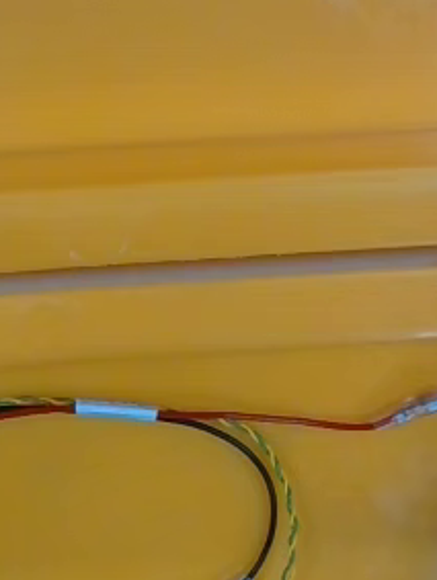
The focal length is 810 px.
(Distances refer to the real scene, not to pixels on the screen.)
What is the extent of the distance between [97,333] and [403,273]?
61mm

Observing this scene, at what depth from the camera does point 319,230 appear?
0.528 ft

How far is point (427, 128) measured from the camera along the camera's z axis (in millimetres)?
225

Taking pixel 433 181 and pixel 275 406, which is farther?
pixel 275 406

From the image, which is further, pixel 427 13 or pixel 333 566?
pixel 333 566

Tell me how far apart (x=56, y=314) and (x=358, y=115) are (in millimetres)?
106

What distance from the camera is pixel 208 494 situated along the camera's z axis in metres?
0.237

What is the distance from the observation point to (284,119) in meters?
0.220

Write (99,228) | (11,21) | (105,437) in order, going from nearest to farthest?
(99,228), (11,21), (105,437)

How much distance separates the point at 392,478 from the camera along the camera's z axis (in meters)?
0.243

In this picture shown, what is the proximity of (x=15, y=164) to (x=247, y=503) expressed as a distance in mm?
116

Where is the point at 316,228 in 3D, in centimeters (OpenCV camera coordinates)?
(1.9, -1.1, 16.1)

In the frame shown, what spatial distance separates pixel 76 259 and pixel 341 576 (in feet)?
0.487

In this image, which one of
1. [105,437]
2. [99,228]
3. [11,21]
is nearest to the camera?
[99,228]

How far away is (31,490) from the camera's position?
22.9 centimetres

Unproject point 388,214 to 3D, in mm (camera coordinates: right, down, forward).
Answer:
(32, -14, 162)

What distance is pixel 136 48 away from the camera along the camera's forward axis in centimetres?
21.1

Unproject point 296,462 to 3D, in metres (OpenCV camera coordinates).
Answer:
(0.023, 0.051, 0.238)

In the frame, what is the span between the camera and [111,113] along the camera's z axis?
21.3 cm

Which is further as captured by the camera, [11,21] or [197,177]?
[11,21]

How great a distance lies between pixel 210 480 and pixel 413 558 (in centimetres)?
7.1

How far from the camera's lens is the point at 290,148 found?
8.46 inches

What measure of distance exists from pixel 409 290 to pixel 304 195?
0.092 feet
